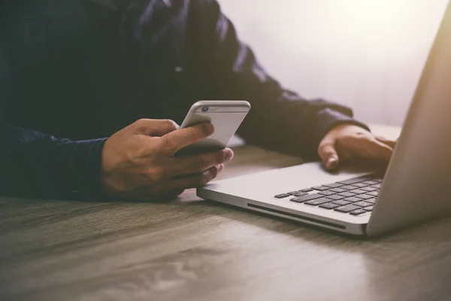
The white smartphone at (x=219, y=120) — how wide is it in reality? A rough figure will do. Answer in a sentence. The real width of the white smartphone at (x=219, y=120) is roughly 7 centimeters.
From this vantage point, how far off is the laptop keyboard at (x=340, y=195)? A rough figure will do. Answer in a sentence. Looking through the camera, the laptop keyboard at (x=340, y=195) is about 88 centimeters away.
